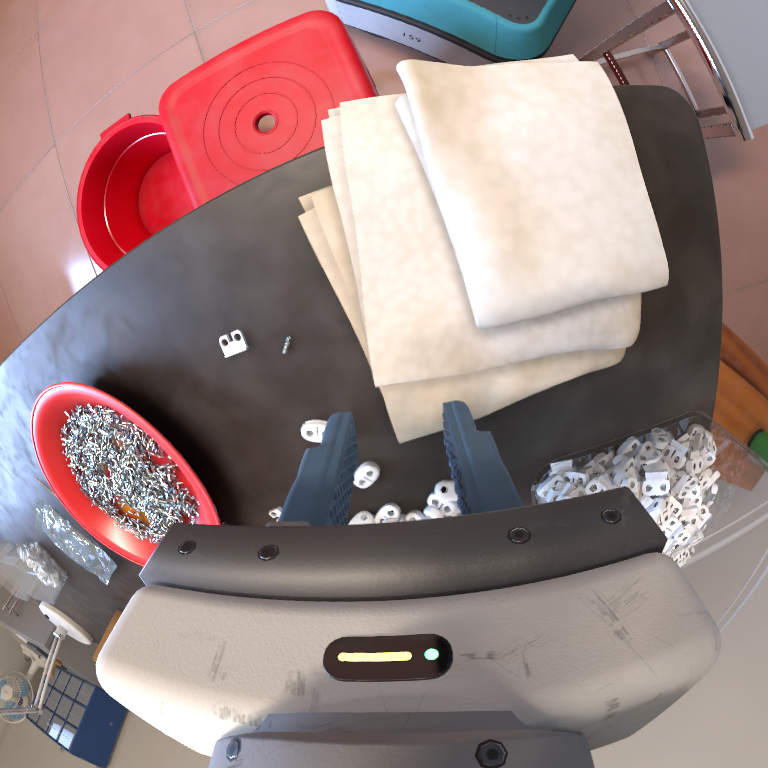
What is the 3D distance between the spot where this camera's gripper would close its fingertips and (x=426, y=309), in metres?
0.063

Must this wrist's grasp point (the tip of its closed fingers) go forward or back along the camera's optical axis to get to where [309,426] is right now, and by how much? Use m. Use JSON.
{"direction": "forward", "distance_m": 0.074}

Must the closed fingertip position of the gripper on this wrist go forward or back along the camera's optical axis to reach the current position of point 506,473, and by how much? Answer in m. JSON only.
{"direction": "back", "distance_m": 0.059}

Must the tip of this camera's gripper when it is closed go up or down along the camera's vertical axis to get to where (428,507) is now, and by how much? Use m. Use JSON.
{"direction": "down", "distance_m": 0.072}

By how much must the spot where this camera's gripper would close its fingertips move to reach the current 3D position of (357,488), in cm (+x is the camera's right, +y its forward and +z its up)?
(-2.7, 10.6, -5.9)

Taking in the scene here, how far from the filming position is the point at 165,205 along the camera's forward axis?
811 mm

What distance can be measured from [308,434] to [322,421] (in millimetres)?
13

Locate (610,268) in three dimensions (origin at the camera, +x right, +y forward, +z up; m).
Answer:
(0.111, 0.152, 0.057)

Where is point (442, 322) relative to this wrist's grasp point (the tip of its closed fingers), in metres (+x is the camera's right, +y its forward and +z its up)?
(0.023, 0.025, 0.050)

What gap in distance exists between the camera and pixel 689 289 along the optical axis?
0.190 meters

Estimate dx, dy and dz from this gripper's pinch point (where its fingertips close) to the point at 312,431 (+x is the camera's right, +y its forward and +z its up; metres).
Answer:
(-0.054, 0.076, -0.012)

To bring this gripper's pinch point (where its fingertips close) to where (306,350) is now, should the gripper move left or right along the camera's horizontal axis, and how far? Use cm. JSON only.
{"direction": "left", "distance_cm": 5.4}

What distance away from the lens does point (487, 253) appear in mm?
155

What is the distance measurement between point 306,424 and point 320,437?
0.042 ft

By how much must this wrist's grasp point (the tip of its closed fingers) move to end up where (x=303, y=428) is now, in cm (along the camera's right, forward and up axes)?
(-6.0, 7.5, -1.0)

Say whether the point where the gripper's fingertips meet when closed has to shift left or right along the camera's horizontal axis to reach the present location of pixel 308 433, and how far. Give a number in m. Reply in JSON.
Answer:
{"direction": "left", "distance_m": 0.058}

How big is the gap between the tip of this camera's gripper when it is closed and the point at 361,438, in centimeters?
9.0

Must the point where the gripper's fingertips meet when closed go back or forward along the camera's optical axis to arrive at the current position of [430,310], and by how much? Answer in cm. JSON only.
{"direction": "forward", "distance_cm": 2.3}

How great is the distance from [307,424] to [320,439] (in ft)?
0.044

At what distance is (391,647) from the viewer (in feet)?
0.148
